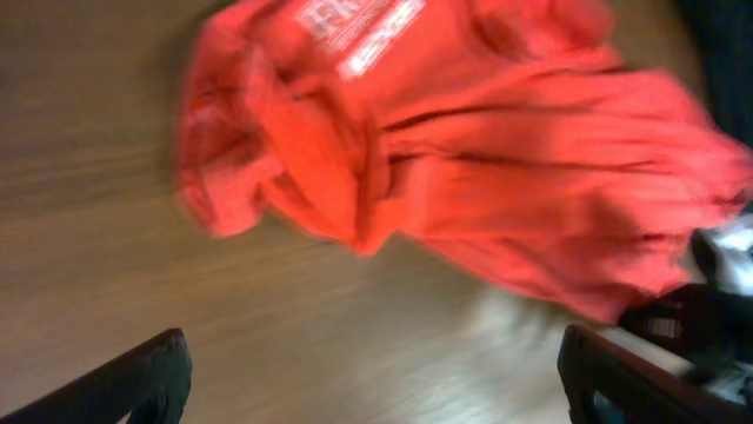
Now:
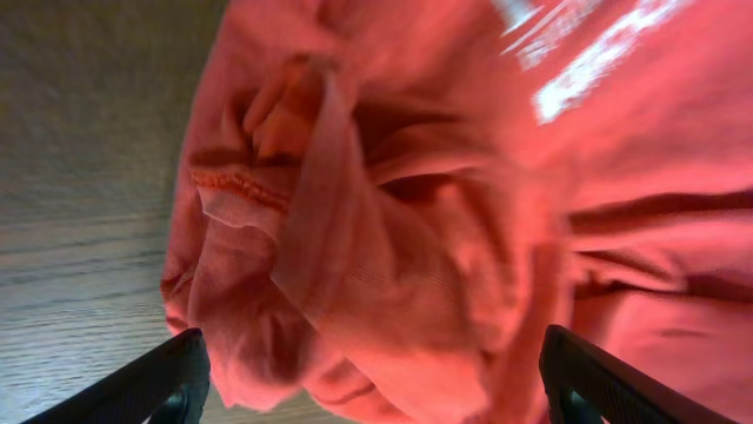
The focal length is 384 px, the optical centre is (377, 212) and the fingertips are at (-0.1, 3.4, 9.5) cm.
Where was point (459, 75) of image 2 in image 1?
[309, 56]
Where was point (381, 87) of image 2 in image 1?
[280, 62]
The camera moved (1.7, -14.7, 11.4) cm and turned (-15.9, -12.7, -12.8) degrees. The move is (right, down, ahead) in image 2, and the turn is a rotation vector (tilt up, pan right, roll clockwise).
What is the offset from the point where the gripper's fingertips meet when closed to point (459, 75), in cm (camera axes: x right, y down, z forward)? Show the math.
In image 1: (309, 56)
Lens distortion: small
With the camera's turn undone = (309, 56) rotated by (15.9, 12.7, 12.8) degrees = (446, -90)
Parallax in y = -90 − 75 = -165 px
Pixels from centre = -90 − 212 = -302 px
Depth = (focal length × move down − pixels from centre × move ahead) / parallax = (384 × (-14.7) − (-302) × 11.4) / (-165) = (-5644.8 − (-3442.8)) / (-165) = -2202 / (-165) = 13.3 cm
Right of the camera = (x − centre x) × depth / focal length = (459 − 377) × 13.3 / 384 = 2.8 cm
Down from the camera = (y − centre y) × depth / focal length = (75 − 212) × 13.3 / 384 = -4.7 cm
From the fingertips = (right, down, depth) − fingertips = (2.8, -4.7, 13.3) − (-0.1, 3.4, 9.5) = (2.9, -8.1, 3.8) cm
Between the fingers? no
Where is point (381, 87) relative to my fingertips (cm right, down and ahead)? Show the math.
In image 1: (280, 62)
Lens distortion: small
With the camera's turn undone = (280, 62) rotated by (15.9, 12.7, 12.8) degrees = (412, -85)
Parallax in y = -85 − 87 = -172 px
Pixels from centre = -85 − 212 = -297 px
Depth = (focal length × move down − pixels from centre × move ahead) / parallax = (384 × (-14.7) − (-297) × 11.4) / (-172) = (-5644.8 − (-3385.8)) / (-172) = -2259 / (-172) = 13.1 cm
Right of the camera = (x − centre x) × depth / focal length = (381 − 377) × 13.1 / 384 = 0.1 cm
Down from the camera = (y − centre y) × depth / focal length = (87 − 212) × 13.1 / 384 = -4.3 cm
From the fingertips = (right, down, depth) − fingertips = (0.1, -4.3, 13.1) − (-0.1, 3.4, 9.5) = (0.2, -7.7, 3.6) cm
Between the fingers? no
